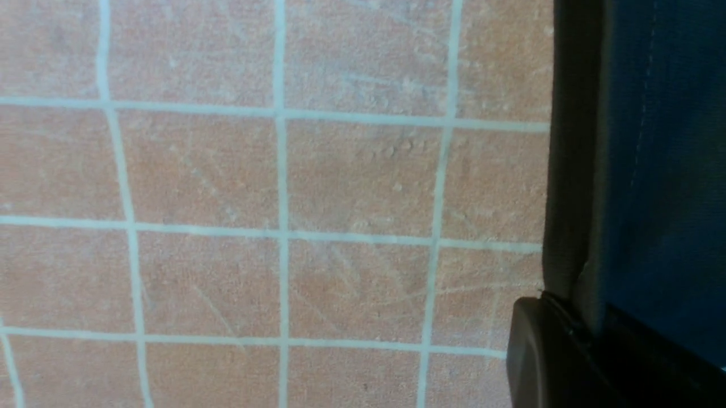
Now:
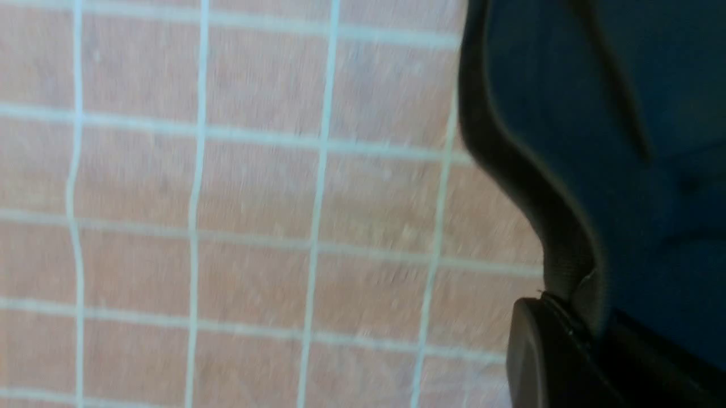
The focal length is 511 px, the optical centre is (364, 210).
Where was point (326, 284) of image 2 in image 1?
[300, 162]
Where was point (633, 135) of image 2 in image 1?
out of view
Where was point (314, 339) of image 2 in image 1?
[290, 235]
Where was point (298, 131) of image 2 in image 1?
out of view
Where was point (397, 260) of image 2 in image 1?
[392, 124]
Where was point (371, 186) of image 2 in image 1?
[351, 18]
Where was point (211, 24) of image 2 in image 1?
out of view
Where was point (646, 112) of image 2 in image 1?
out of view
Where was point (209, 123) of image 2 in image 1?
out of view
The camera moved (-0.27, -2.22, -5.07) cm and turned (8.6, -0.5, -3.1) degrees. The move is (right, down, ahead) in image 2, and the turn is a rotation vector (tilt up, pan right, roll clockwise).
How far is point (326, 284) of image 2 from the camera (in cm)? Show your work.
In image 1: (300, 162)
Lens distortion: small
Without the rotation = (300, 162) rotated by (-8.6, 0.5, 3.1) degrees = (305, 236)
Shift in y = 236 − 284 = -48 px
Pixels from centre = 236 − 210 = 26 px
Depth = (focal length × move down − pixels from centre × move ahead) ÷ shift = (511 × (-2.22) − 26 × (-5.07)) ÷ (-48) = (-1134.42 − (-131.82)) ÷ (-48) = -1002.6 ÷ (-48) = 20.9 cm
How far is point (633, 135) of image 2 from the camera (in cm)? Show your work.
In image 1: out of view, so can't triangulate
Depth by eye ≈ 19.1 cm
